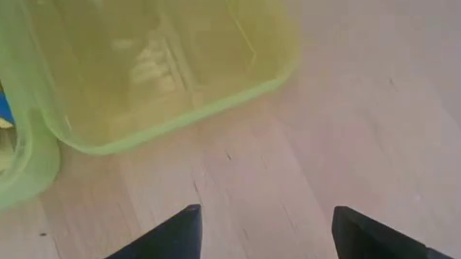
Determine how far the end effector tips are from the lid. Tell me briefly. Close to 137 mm.
